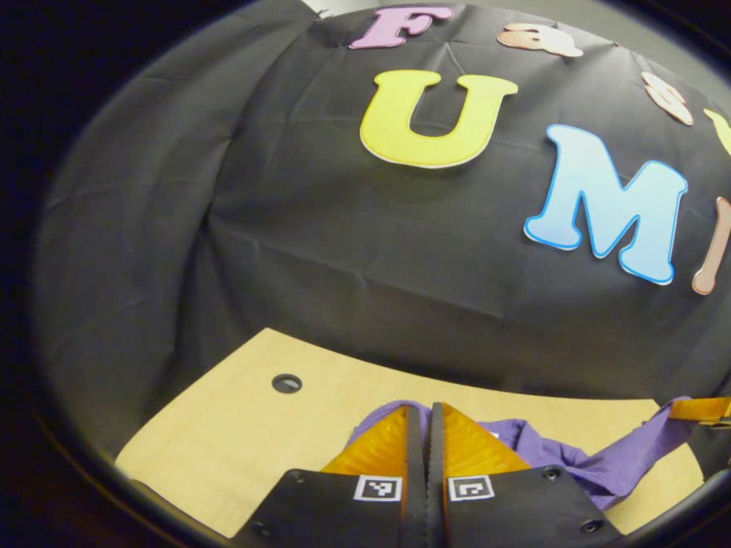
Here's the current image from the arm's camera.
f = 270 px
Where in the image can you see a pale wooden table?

x=244, y=444

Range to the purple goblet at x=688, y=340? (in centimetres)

I'd need a view that shows the purple goblet, and this one doesn't.

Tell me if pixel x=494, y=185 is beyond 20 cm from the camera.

yep

